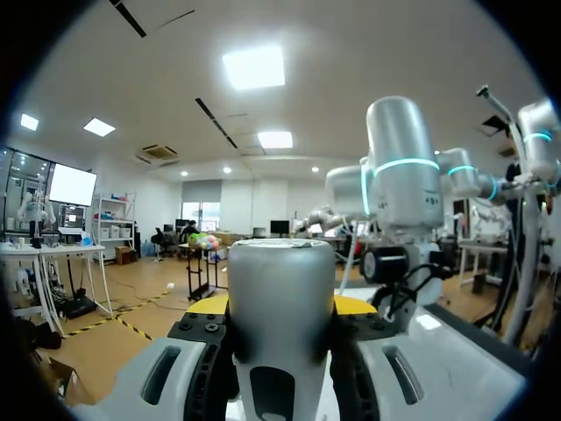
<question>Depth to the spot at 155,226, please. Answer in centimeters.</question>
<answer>The camera is 448.9cm from the spot at 155,226.</answer>
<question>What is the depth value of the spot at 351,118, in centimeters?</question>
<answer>Roughly 243.9cm.</answer>
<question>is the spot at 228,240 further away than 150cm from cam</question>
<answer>Yep</answer>
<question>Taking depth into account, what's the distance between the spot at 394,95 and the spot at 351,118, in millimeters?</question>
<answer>Estimated: 848mm.</answer>
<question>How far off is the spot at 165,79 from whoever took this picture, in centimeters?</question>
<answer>Close to 134.8cm.</answer>
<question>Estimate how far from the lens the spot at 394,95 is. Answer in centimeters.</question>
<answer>Depth: 167.8cm.</answer>
